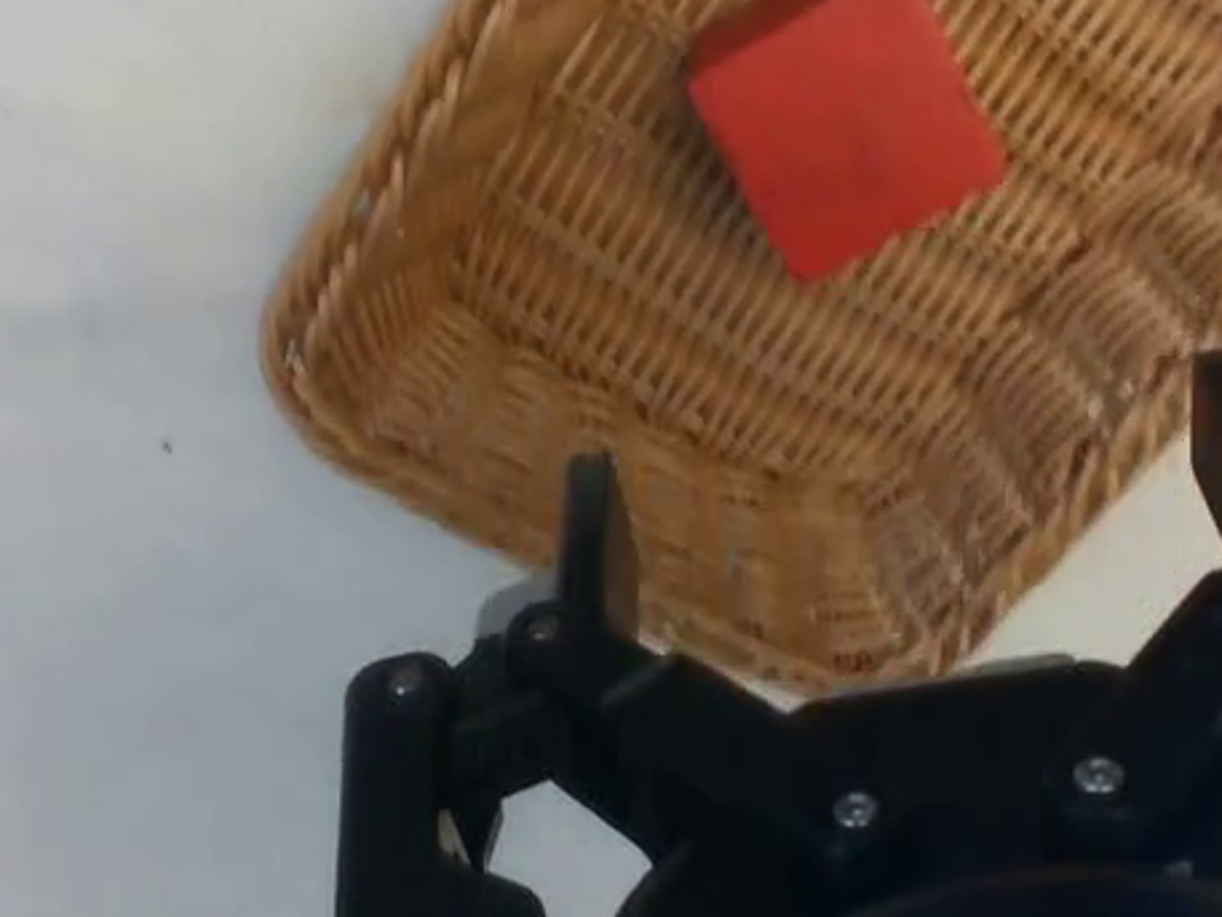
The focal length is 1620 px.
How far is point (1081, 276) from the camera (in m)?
0.394
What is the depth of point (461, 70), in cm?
32.4
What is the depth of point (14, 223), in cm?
41.3
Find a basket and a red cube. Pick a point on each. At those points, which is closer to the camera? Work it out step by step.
Basket: at (533, 279), depth ~ 40.1 cm
Red cube: at (838, 105), depth ~ 31.0 cm
Compare the depths: 31.0 < 40.1
Closer: red cube
